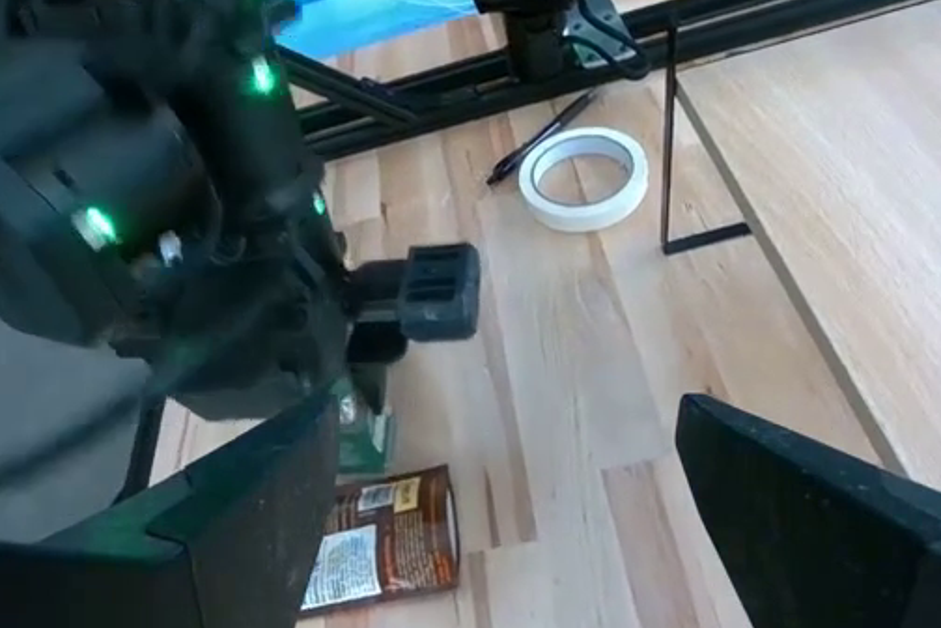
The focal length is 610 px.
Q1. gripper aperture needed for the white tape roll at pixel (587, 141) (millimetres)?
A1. 100 mm

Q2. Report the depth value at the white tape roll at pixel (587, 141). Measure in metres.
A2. 0.511 m

